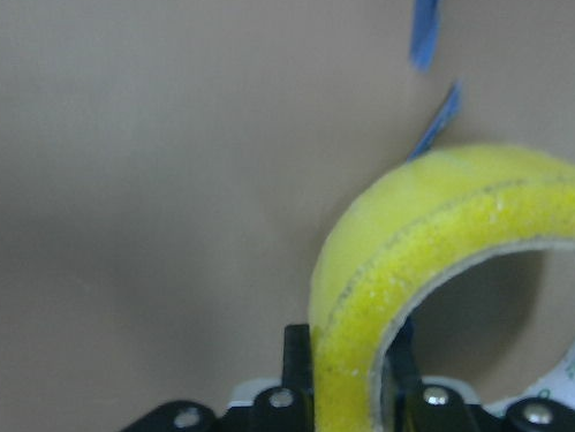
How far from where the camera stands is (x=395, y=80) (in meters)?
0.175

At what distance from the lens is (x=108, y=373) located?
19.6 centimetres

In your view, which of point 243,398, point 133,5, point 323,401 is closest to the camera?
point 243,398

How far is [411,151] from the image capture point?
182 millimetres

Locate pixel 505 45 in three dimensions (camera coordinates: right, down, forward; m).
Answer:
(0.071, -0.056, 0.175)

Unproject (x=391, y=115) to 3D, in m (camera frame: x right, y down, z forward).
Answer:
(0.034, -0.033, 0.178)

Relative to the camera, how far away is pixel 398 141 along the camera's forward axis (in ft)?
0.593

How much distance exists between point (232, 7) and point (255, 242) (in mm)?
76

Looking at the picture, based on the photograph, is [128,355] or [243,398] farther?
[128,355]

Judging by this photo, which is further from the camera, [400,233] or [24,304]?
[24,304]

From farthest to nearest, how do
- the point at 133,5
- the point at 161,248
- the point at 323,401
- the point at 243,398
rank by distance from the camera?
the point at 161,248 > the point at 133,5 > the point at 323,401 > the point at 243,398

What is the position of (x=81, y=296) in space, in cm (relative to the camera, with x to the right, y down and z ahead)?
(-7.1, 2.8, 18.7)

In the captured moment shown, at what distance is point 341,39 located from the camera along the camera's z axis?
0.171 metres

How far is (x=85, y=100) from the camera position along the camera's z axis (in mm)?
171

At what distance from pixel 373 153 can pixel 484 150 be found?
0.116 feet

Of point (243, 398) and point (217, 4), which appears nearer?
point (243, 398)

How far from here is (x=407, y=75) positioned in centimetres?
17.5

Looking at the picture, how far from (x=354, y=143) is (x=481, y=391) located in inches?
4.38

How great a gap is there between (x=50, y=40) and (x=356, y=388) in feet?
0.444

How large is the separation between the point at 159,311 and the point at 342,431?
0.080 m

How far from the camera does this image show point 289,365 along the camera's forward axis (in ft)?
0.429

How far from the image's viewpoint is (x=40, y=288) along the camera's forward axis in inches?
7.31

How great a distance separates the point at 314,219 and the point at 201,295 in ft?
0.157
